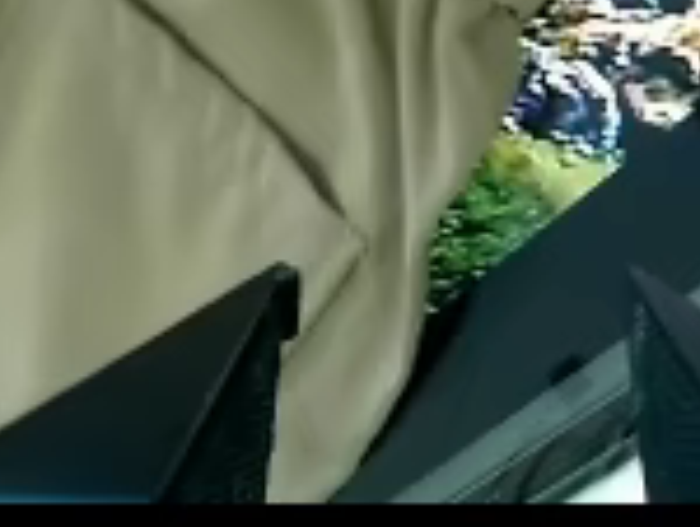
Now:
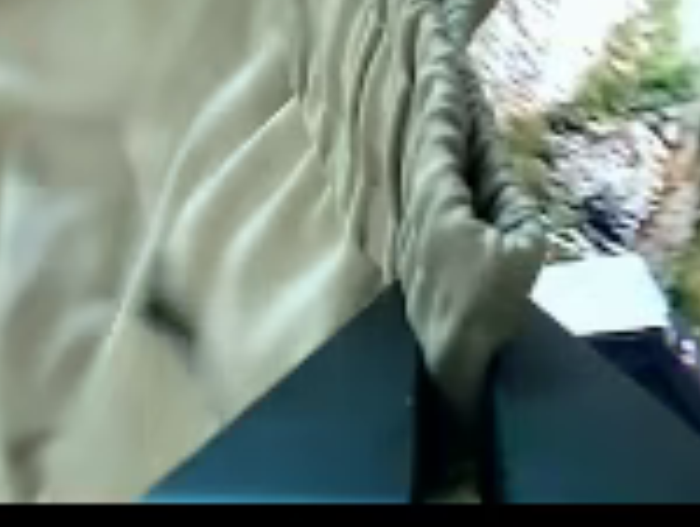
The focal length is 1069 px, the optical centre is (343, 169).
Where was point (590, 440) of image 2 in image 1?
on the gripper
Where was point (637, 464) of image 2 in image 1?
on the gripper
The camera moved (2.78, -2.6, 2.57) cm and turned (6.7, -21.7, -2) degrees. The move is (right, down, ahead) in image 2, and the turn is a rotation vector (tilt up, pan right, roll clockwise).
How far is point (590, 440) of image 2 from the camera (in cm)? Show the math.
Same point in image 1: it moves with the camera, so can't triangulate
Depth by eye ≈ 10.8 cm
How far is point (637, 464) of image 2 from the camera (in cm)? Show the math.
Same point in image 1: it moves with the camera, so can't triangulate
Depth by eye ≈ 10.3 cm
